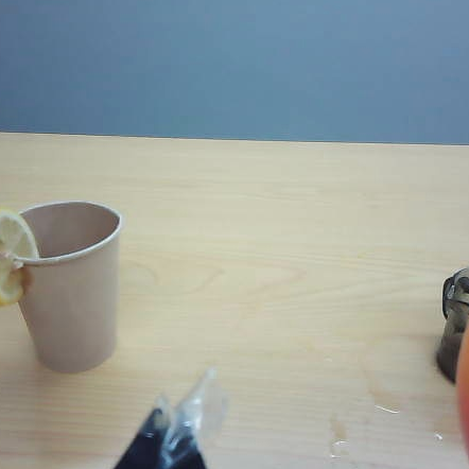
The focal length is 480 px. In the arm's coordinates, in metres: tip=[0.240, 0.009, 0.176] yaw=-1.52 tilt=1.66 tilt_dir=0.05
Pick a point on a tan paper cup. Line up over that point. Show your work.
Tan paper cup: pixel (74, 292)
Going straight down, the gripper lands: below the image
Gap right in the image ≈ -0.075 m
Gap up in the image ≈ 0.169 m
Image right, in the arm's axes = (cos(yaw), sin(yaw)) = (cos(-1.52), sin(-1.52)) = (0.051, -0.999)
Image up, in the arm's axes = (-sin(yaw), cos(yaw)) = (0.999, 0.051)
Move = gap right · image right + gap up · image up = -0.075 · (0.051, -0.999) + 0.169 · (0.999, 0.051) = (0.165, 0.084) m
Target = tip + move = (0.240, 0.009) + (0.165, 0.084) = (0.405, 0.093) m
Length of the move = √(0.165² + 0.084²) = 0.185 m
Already lined up (within 0.02 m)? 0.185 ≥ 0.02, so no
